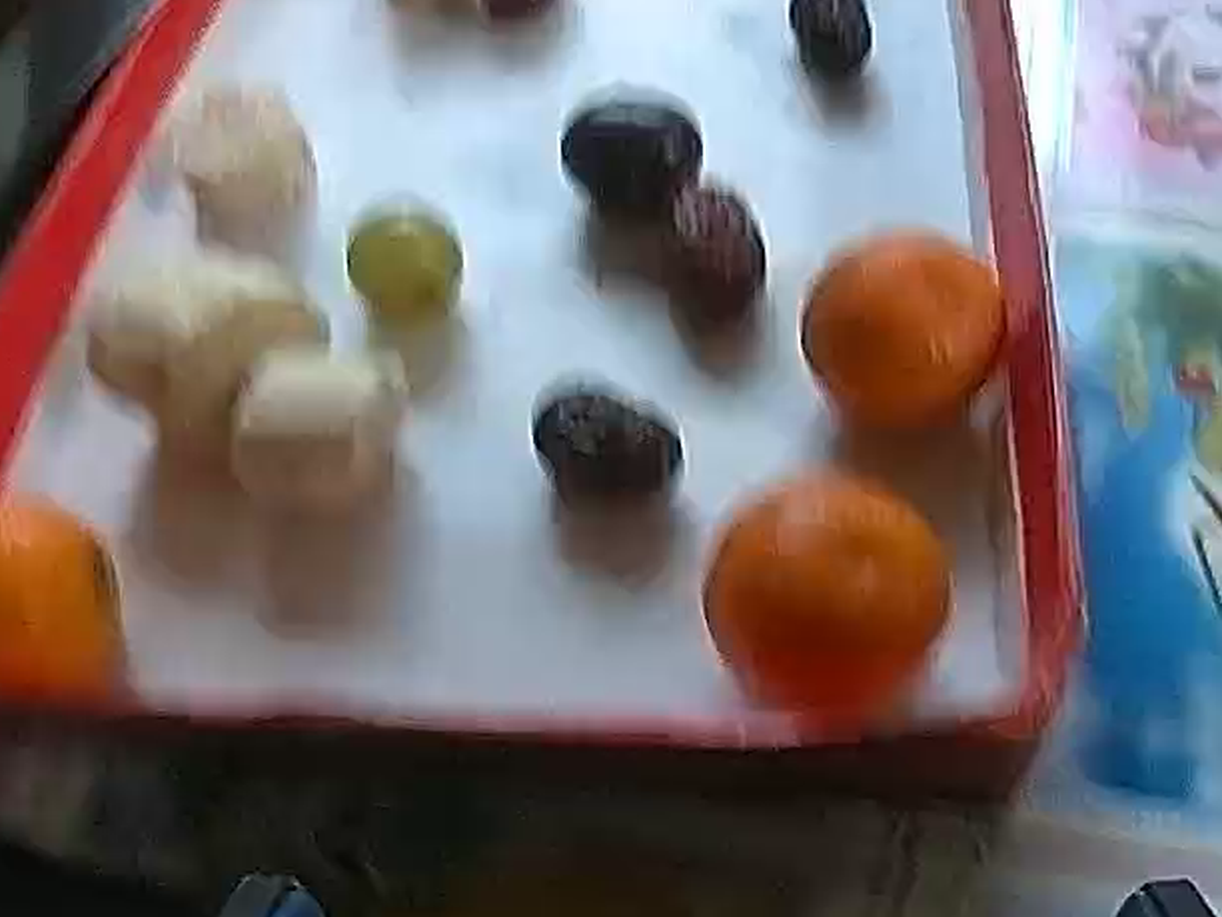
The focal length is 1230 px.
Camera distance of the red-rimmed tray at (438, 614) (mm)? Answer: Around 208mm.
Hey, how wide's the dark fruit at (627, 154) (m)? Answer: Around 0.029m.
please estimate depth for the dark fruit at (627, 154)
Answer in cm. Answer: Around 23.9cm.
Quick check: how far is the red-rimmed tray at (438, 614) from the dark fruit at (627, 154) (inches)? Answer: Around 4.0in.
